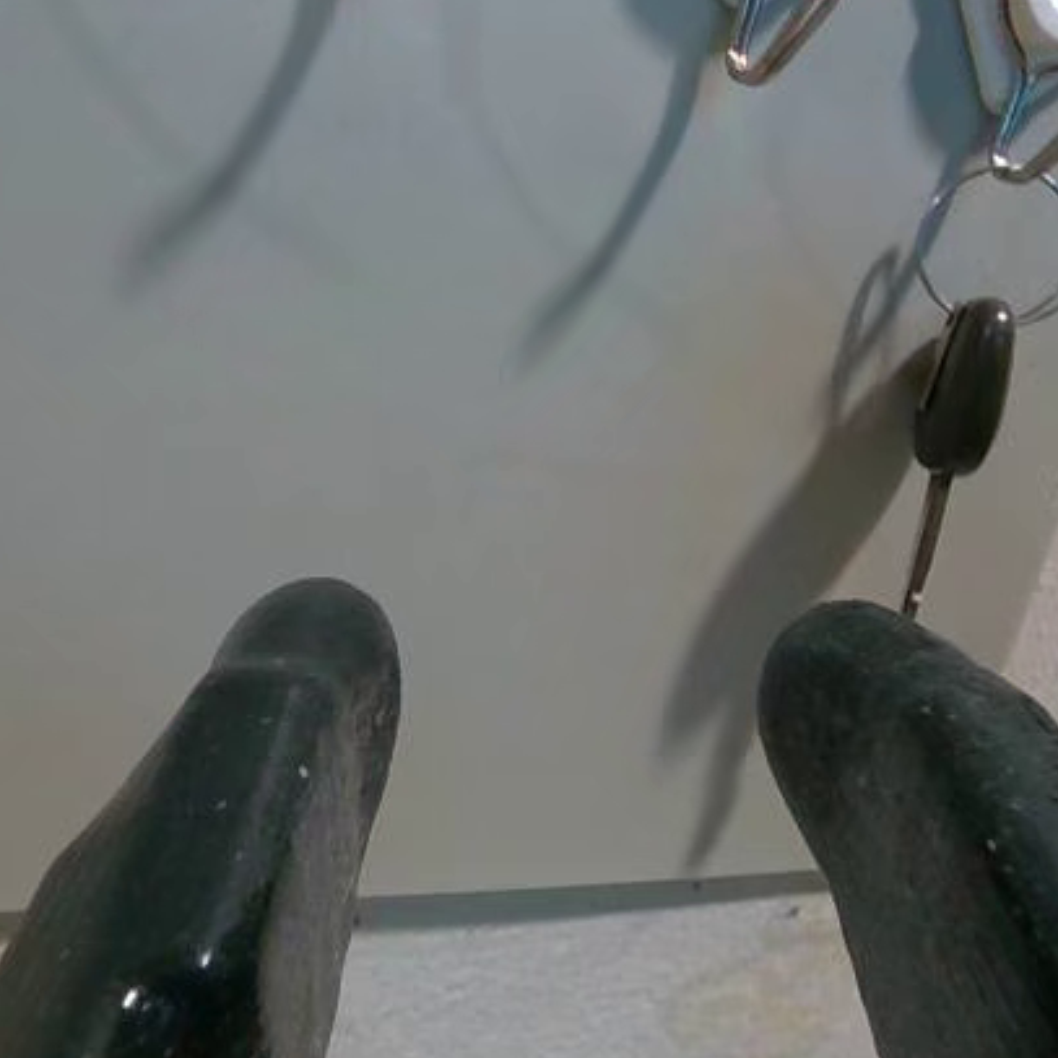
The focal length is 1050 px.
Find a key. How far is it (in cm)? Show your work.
Pixel: (960, 412)
Opposite edges: (916, 447), (978, 467)
Apparent size = sqrt((978 - 916)^2 + (467 - 447)^2) = 65 px
Physical size: about 1.2 cm
Depth = focal length * physical size / apparent size = 1050 * 1.2 / 65 = 19.4 cm
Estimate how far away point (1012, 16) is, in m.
0.190
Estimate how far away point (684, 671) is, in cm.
22.6
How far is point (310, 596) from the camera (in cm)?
10.1
